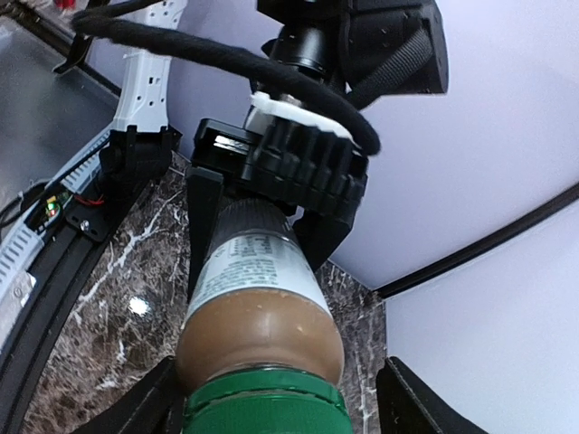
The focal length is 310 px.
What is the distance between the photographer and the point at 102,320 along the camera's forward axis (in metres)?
0.349

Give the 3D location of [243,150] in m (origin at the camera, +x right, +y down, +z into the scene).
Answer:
(-0.019, -0.034, 0.152)

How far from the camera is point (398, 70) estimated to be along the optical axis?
140mm

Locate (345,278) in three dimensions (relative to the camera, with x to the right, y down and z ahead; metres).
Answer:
(0.163, 0.153, 0.767)

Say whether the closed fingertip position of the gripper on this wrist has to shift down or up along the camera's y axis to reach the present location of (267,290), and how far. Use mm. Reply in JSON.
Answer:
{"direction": "up", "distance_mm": 33}

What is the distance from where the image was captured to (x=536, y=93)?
41.5cm

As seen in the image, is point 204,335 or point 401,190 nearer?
point 204,335

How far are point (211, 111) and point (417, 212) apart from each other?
0.499 meters

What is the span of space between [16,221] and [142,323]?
9.00 inches

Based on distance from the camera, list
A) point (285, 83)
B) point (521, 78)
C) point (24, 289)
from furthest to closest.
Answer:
point (521, 78)
point (24, 289)
point (285, 83)

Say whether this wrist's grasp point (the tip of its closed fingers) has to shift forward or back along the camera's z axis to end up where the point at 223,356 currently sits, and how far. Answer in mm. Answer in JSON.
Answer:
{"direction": "back", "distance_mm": 27}

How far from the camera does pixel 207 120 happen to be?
0.153m

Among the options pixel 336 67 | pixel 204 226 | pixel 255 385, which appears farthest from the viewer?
pixel 336 67

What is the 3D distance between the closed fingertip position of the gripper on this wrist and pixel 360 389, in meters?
0.639

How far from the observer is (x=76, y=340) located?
1.022ft

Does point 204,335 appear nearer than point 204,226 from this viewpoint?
Yes

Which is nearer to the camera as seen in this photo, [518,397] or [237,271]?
[237,271]

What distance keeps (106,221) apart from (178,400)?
398mm

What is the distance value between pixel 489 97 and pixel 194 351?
607 millimetres

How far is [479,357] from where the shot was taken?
55.9 cm

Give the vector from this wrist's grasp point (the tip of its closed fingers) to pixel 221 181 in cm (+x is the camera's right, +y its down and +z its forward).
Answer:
(-3.0, -7.0, 5.5)

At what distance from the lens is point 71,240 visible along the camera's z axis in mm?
365

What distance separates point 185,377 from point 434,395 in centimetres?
6.6

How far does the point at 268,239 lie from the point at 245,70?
0.055m

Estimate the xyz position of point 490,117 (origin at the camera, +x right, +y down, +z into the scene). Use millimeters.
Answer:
(399, -190, 476)

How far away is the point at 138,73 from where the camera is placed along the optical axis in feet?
1.051

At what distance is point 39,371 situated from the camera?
25.8 cm
